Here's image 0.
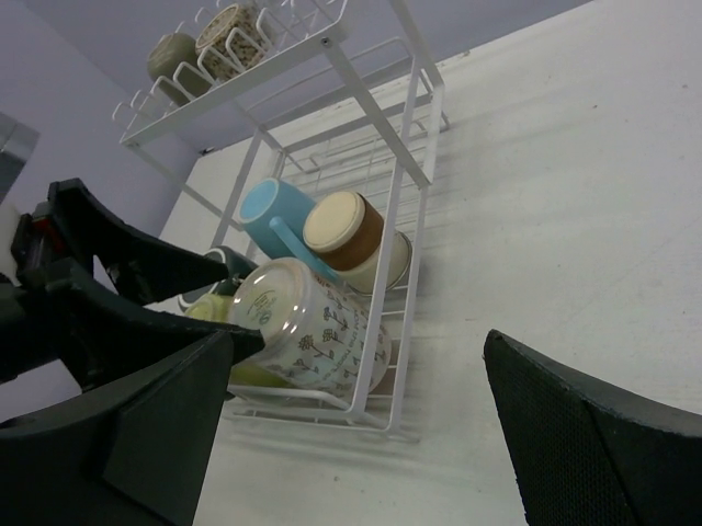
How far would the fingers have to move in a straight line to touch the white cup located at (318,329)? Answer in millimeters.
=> About 162 millimetres.
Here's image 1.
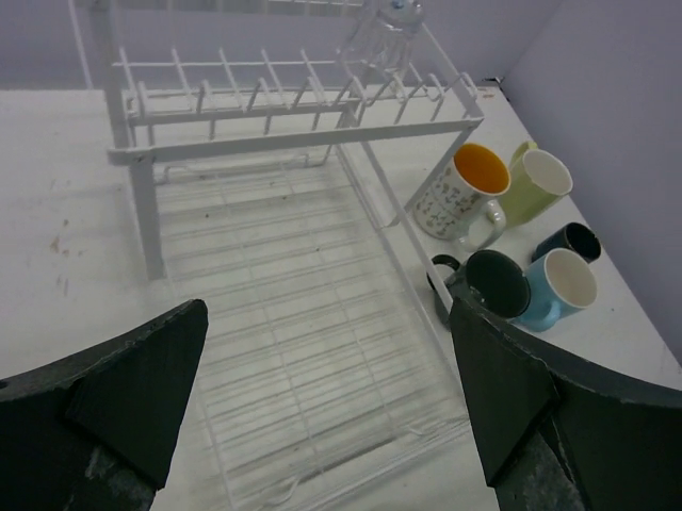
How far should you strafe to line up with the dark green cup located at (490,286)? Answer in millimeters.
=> 191 millimetres right.
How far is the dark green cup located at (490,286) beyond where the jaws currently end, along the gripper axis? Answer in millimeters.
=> About 242 millimetres.
